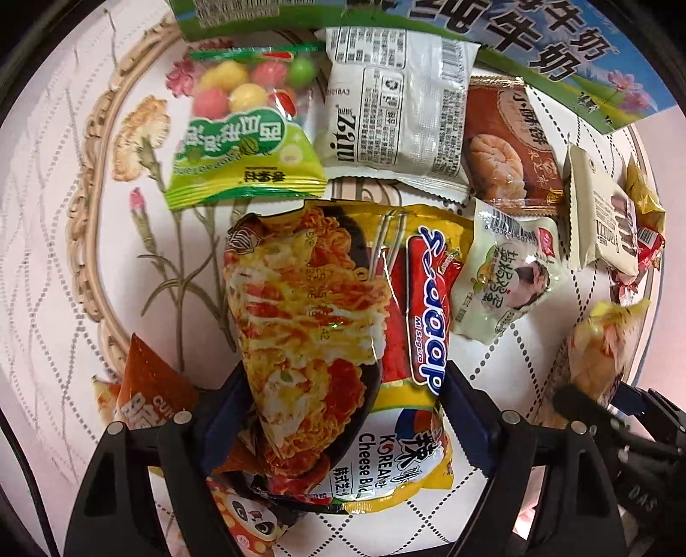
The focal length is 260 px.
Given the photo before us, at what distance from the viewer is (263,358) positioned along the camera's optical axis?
0.078 meters

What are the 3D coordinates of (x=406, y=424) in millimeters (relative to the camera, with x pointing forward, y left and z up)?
(80, -21, -46)

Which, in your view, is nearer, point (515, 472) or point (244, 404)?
point (515, 472)

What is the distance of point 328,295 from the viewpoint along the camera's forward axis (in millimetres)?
83

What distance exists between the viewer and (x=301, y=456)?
0.246 feet

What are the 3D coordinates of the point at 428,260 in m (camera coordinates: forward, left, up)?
(0.088, -0.029, 0.010)

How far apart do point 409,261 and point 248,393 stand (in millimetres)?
73

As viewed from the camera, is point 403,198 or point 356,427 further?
point 403,198

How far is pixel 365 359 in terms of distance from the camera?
8.0 centimetres

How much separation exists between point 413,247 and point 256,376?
67 mm

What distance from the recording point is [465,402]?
7.3cm

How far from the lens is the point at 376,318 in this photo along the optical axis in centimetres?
8.2

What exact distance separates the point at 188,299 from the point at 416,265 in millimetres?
104

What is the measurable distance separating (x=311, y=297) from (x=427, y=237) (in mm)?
46

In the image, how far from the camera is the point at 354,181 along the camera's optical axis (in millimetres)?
122

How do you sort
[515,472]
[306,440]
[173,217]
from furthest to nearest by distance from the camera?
1. [173,217]
2. [306,440]
3. [515,472]

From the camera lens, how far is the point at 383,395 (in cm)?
7.9

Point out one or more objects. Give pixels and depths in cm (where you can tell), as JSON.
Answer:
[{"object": "brown pastry pack", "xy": [510, 142]}, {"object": "yellow Sedaap cheese noodle packet", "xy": [317, 326], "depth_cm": 8.1}, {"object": "orange packet", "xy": [150, 394]}, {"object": "blue-green milk carton box", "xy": [536, 47]}, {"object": "white packet", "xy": [395, 112]}, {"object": "panda-print packet", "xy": [249, 519]}]
